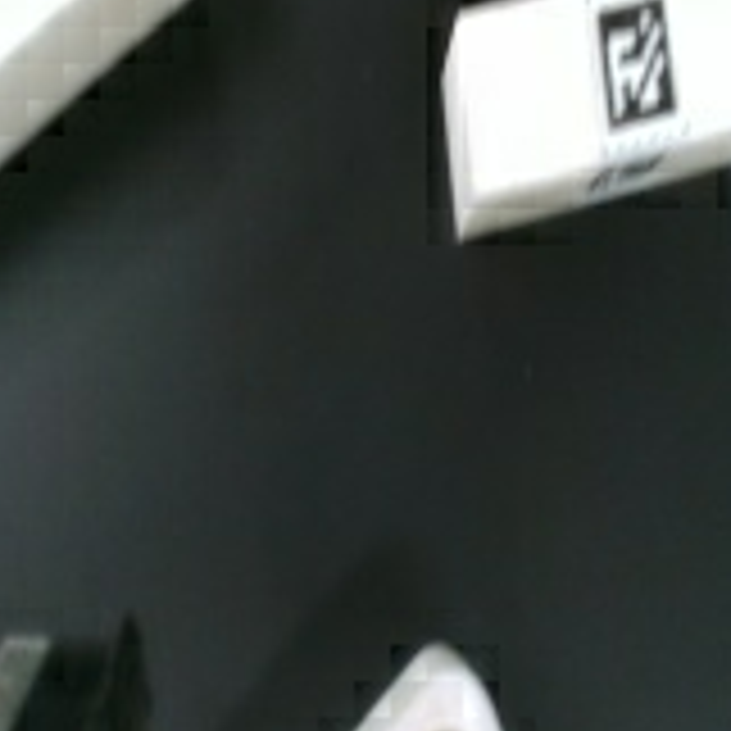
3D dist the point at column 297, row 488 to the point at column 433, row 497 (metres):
0.042
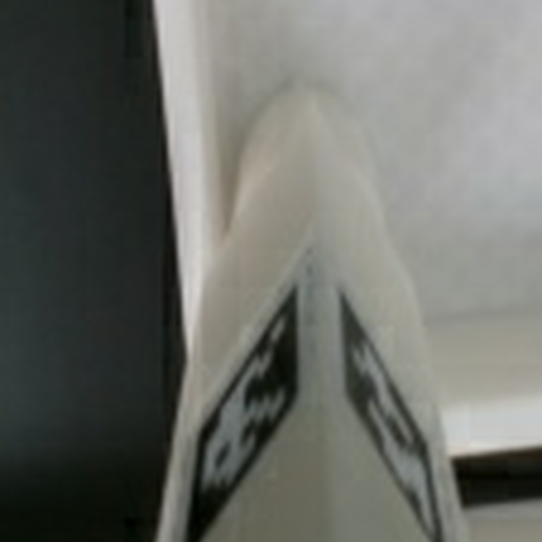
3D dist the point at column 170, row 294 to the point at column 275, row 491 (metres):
0.104
